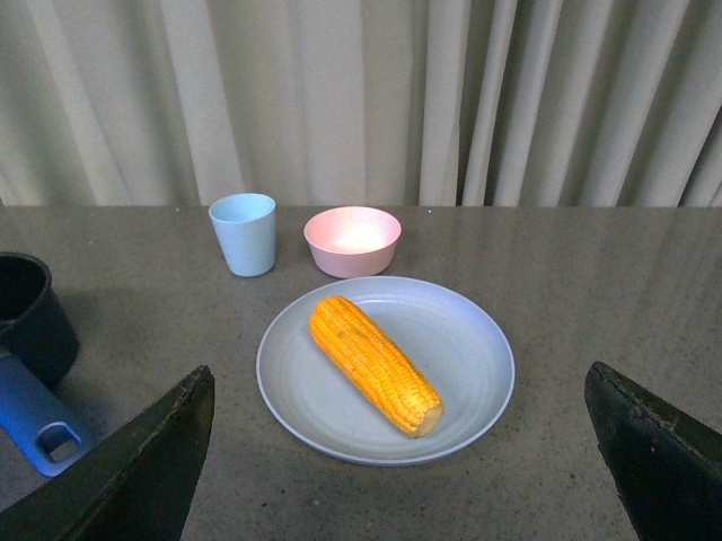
Check which of the cup at pixel (254, 230) and the bowl is farther from the camera. the bowl
Can u tell how long the cup at pixel (254, 230) is 0.101 metres
I'm wondering whether the corn is less wide than 0.097 metres. yes
Give me the width of the cup at pixel (254, 230), please. 0.065 metres
Checking: how far is the corn from my camera right now? 0.392 metres
Work out how far the corn at pixel (346, 335) is from the cup at pixel (254, 230). 0.188 metres
